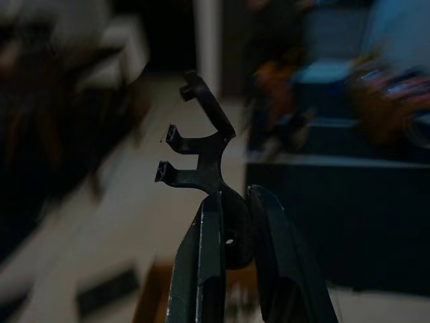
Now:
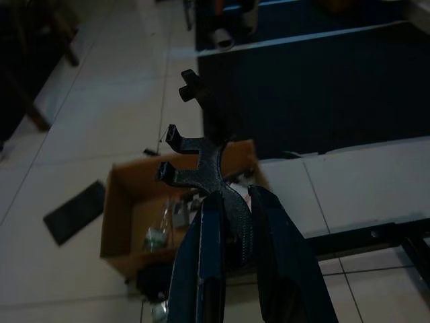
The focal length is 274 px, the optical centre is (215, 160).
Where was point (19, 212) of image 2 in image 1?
[56, 280]
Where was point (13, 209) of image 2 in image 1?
[51, 275]
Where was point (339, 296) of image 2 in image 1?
out of view
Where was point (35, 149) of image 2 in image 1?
[86, 217]
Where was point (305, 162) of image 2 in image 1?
[338, 298]
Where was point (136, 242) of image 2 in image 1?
out of view
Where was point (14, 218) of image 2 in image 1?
[49, 285]
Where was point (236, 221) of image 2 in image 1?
on the gripper
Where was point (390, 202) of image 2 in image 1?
out of view
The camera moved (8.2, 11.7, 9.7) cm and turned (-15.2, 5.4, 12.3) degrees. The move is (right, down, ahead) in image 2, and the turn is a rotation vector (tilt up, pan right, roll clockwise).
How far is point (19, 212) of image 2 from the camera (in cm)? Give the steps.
Same point in image 1: (56, 280)
Lens distortion: small
Without the rotation = (56, 280) rotated by (15.2, -5.4, -12.3) degrees = (58, 237)
Disparity in x = 58 - 19 = 39 px
Pixels from centre = 58 - 215 = -157 px
Depth = (focal length * move right - pixels from centre * move ahead) / disparity = (274 * 8.2 - (-157) * 9.7) / 39 = (2246.8 - (-1522.9)) / 39 = 3769.7 / 39 = 96.7 cm
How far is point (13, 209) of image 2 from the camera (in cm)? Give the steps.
Same point in image 1: (51, 275)
Lens distortion: small
Without the rotation = (51, 275) rotated by (15.2, -5.4, -12.3) degrees = (51, 234)
Disparity in x = 51 - 13 = 38 px
Pixels from centre = 51 - 215 = -164 px
Depth = (focal length * move right - pixels from centre * move ahead) / disparity = (274 * 8.2 - (-164) * 9.7) / 38 = (2246.8 - (-1590.8)) / 38 = 3837.6 / 38 = 101.0 cm
